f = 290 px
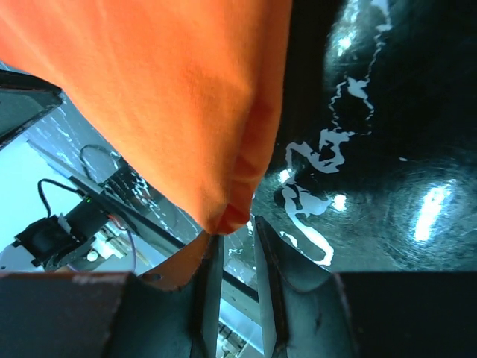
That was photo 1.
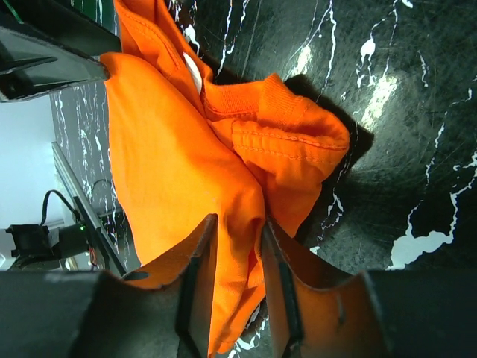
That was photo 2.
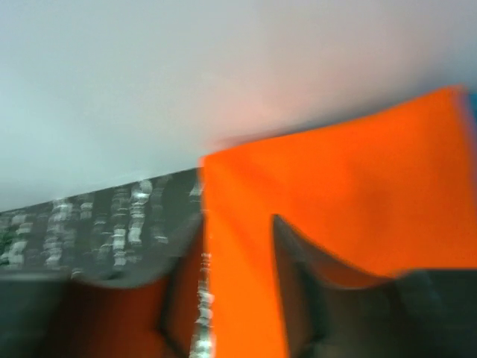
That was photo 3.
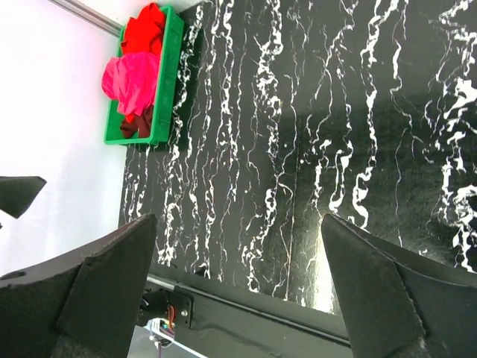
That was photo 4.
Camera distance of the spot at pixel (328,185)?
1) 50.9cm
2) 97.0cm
1
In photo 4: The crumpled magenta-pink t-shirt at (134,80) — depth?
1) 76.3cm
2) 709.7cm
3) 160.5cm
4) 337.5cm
1
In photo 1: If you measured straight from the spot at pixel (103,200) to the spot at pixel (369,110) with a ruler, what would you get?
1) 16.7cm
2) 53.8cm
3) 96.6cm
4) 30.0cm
2
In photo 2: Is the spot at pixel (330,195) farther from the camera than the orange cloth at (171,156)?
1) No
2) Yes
1
